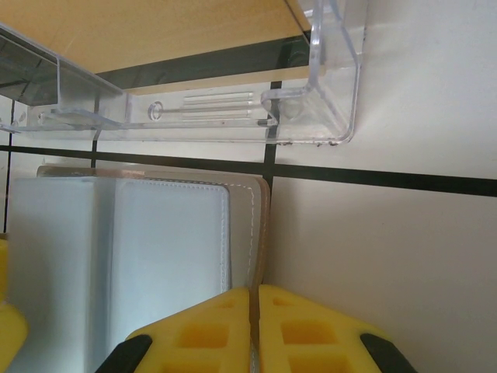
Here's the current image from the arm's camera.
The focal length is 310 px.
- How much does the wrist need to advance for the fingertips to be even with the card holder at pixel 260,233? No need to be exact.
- 1 cm.
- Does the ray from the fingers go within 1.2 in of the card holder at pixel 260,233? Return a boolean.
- True
